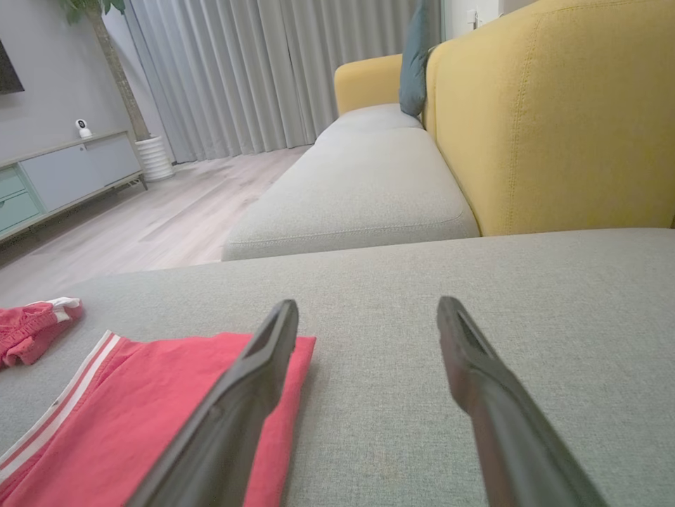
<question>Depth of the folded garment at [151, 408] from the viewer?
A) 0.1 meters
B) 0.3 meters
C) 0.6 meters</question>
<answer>B</answer>
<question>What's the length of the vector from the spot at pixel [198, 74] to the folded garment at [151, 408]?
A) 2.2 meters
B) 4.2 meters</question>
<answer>B</answer>
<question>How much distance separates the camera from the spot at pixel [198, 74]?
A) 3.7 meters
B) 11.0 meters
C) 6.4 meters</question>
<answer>A</answer>
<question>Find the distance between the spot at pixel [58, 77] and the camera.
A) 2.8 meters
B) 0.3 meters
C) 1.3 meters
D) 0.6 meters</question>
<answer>A</answer>
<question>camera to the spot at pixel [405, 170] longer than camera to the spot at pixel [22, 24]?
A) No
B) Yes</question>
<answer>A</answer>
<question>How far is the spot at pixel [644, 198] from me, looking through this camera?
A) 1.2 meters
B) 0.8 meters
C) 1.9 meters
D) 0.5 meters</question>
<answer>D</answer>
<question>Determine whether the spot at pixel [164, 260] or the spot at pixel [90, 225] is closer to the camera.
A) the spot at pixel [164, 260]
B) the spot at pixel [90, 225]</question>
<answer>A</answer>
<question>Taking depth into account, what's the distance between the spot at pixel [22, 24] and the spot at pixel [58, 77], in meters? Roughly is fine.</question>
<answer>0.4 meters</answer>
